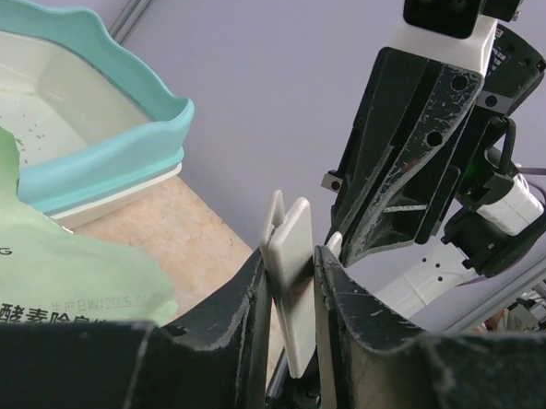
Say the depth of the point at 178,5. [metres]
0.871
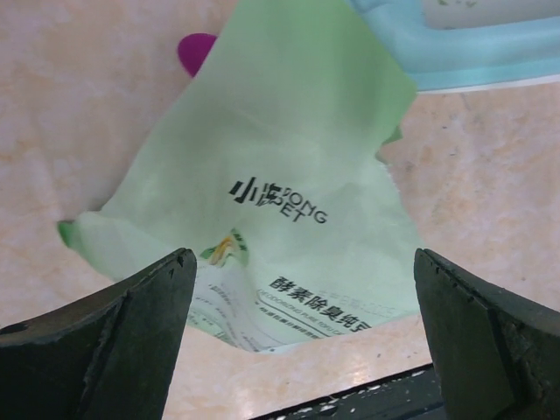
Say the depth of the point at 252,103. [metres]
0.138
